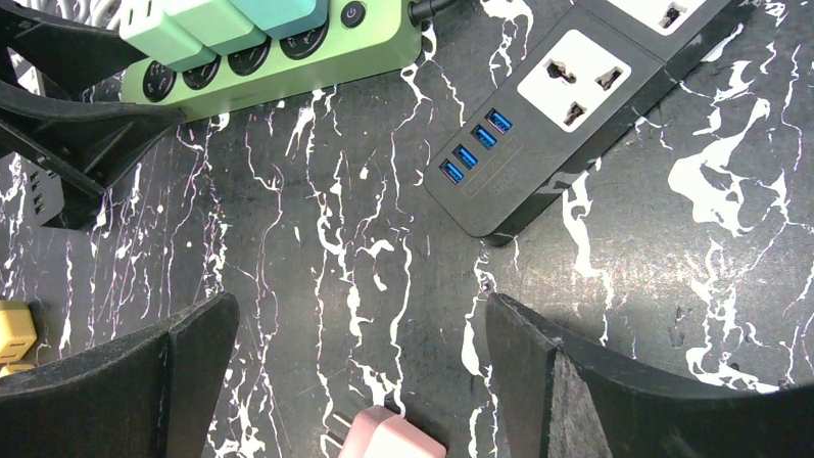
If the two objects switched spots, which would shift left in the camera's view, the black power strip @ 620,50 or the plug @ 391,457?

the black power strip

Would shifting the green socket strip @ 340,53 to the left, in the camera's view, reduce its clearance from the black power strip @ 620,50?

no

